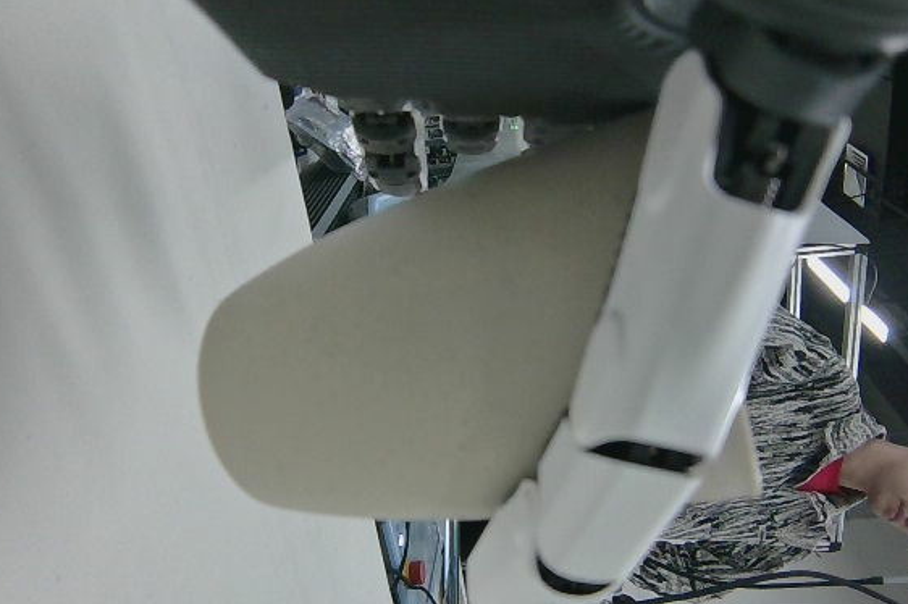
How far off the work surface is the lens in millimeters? The camera is at 170 mm.
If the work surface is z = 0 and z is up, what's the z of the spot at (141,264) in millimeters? It's 0 mm up.
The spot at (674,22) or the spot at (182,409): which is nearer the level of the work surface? The spot at (182,409) is lower.
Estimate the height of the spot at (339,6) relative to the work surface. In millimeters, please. Its height is 148 mm.
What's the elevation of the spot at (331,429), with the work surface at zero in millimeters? It's 130 mm up.
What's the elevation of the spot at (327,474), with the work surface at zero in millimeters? It's 128 mm up.
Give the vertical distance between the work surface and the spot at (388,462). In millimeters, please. It's 140 mm up.
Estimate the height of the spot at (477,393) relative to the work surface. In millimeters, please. Its height is 156 mm.
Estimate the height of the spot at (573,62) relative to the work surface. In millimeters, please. Its height is 174 mm.
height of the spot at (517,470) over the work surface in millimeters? It's 161 mm up.
